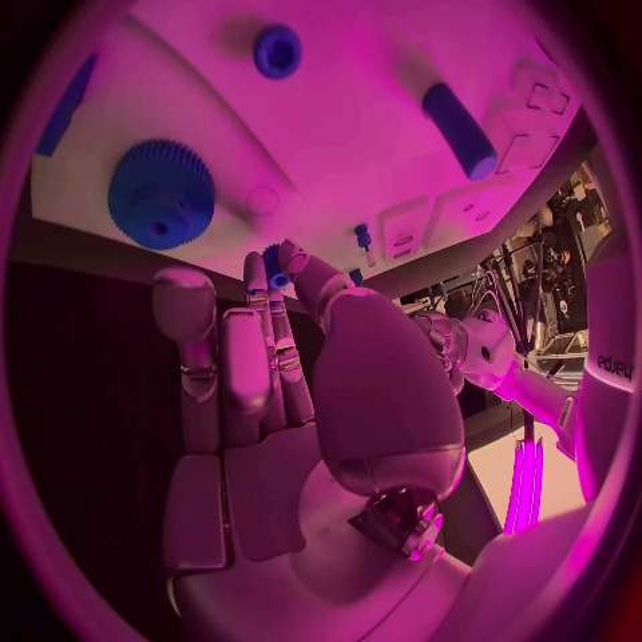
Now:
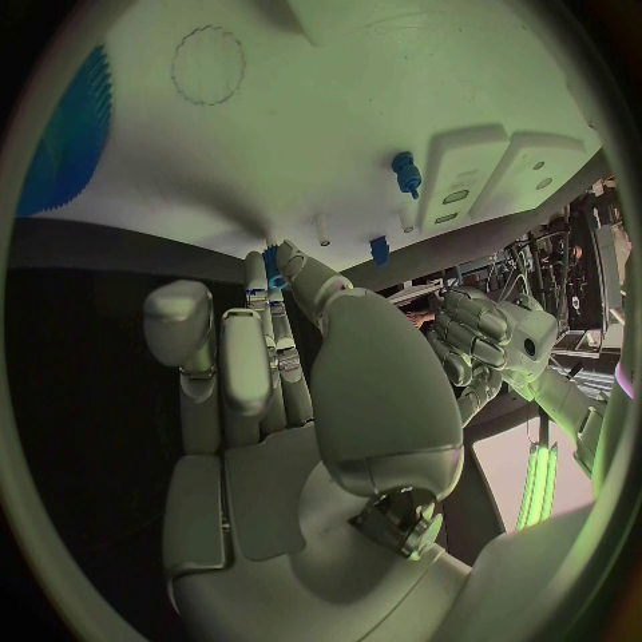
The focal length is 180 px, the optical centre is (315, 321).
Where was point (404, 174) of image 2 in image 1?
[361, 237]
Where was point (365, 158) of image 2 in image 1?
[337, 230]
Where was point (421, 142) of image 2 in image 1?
[370, 217]
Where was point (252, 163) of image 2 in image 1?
[275, 238]
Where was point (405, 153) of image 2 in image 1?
[361, 225]
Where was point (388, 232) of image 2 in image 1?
[360, 266]
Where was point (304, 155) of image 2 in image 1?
[303, 233]
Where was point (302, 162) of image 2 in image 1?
[302, 236]
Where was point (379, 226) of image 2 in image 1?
[353, 263]
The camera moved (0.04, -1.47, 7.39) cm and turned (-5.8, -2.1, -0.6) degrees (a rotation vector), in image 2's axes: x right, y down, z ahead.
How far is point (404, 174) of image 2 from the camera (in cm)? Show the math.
In image 1: (361, 237)
Lens distortion: too large to triangulate
Depth ≈ 8.0 cm
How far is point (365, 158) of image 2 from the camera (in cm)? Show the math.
In image 1: (337, 230)
Lens distortion: too large to triangulate
Depth ≈ 7.9 cm
